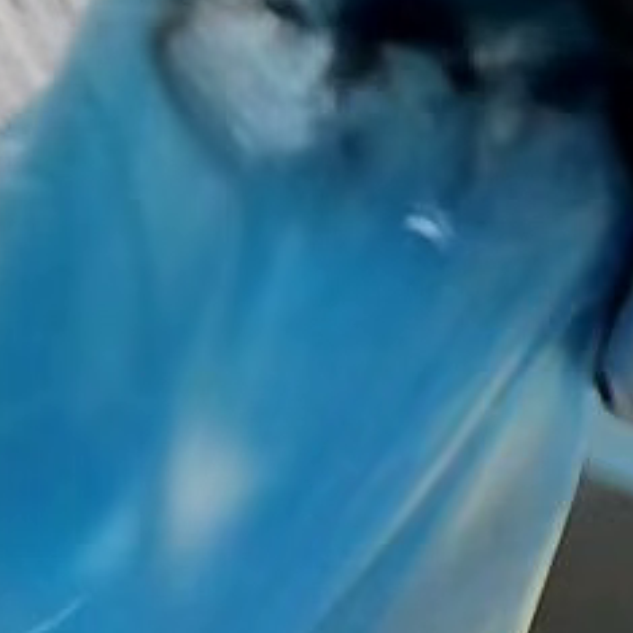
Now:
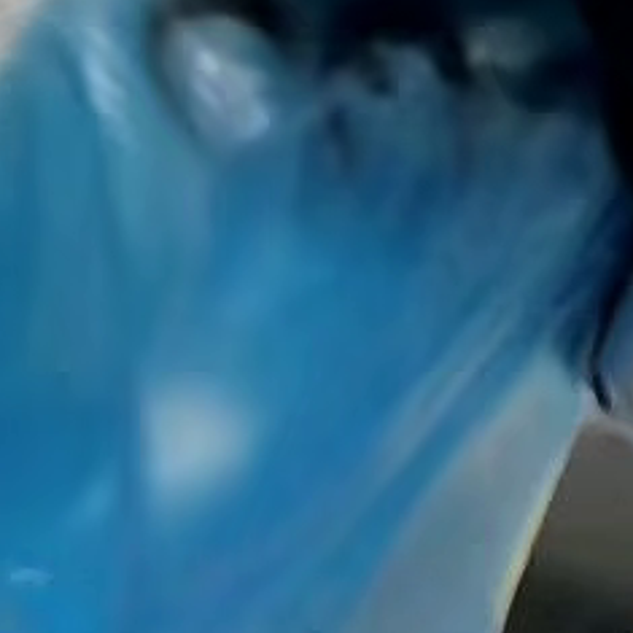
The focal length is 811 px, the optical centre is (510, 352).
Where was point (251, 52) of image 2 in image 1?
moved
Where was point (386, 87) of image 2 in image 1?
moved
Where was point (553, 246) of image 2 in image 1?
moved
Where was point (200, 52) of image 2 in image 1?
moved
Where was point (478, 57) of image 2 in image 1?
moved
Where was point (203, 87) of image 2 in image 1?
moved
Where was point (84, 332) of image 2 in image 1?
moved
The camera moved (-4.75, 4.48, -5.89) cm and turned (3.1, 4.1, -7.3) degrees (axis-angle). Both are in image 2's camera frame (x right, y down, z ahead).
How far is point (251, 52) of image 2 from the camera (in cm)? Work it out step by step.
Match in image 1: it moved, so can't triangulate
Depth by eye ~ 8.9 cm
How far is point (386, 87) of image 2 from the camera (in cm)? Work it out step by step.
Match in image 1: it moved, so can't triangulate
Depth by eye ~ 8.7 cm
